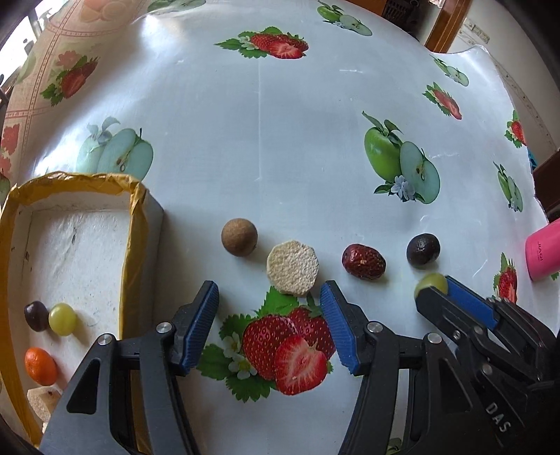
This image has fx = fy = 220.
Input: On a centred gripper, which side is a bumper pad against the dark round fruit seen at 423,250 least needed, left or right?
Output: left
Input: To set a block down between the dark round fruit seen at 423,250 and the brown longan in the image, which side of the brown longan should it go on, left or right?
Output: right
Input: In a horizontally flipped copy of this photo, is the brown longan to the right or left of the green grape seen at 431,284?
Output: right
